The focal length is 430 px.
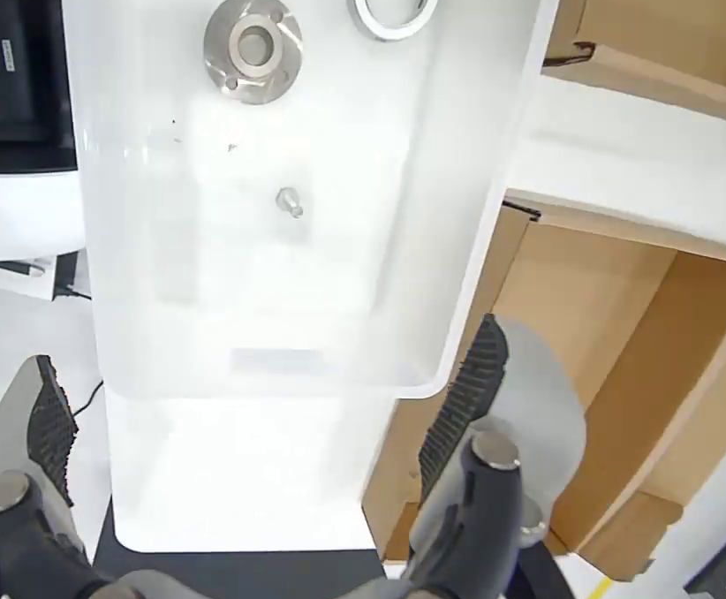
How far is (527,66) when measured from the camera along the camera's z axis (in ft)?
0.695

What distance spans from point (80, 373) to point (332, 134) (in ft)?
3.657

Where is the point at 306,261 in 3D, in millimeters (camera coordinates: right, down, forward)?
(-45, -27, 313)

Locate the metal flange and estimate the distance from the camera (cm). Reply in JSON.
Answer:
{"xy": [252, 49], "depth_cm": 23.1}

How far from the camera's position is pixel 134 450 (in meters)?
0.333

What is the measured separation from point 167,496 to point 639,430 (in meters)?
0.441

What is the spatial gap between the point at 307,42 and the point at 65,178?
48.9cm

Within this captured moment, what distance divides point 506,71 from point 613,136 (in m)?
0.158

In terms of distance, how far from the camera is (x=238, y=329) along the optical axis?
322 mm

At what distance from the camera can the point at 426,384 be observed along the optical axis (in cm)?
26.6

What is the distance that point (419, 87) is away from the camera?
286 millimetres

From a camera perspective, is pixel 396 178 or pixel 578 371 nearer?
pixel 396 178

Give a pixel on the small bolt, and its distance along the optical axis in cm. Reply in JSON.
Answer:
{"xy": [288, 202], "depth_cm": 28.9}

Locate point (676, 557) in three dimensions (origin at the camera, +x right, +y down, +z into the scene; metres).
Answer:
(1.605, 1.313, 2.279)

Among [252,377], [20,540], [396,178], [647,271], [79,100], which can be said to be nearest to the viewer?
[20,540]

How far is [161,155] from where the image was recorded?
9.92 inches

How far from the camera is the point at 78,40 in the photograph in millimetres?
145

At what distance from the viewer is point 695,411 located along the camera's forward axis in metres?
0.555

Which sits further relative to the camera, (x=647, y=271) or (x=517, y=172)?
(x=647, y=271)
